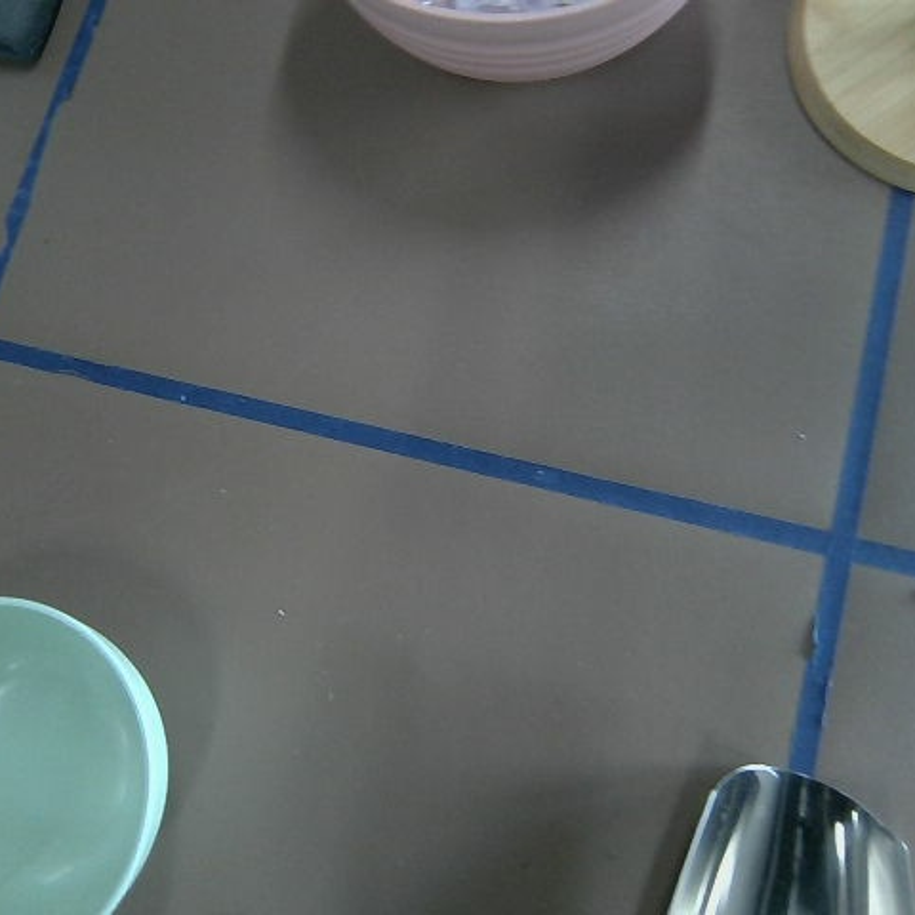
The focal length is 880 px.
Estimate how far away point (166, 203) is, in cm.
41.3
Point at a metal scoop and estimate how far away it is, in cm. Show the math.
Position in the image: (786, 847)
Edges: (694, 840), (898, 840)
Span in the image = 898 − 694 = 204 px
Actual span ≈ 7.2 cm
Distance from the camera = focal length × actual span / span in the image = 880 × 7.2 / 204 = 31.1 cm
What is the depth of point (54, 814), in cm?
35.8
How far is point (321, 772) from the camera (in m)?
0.350
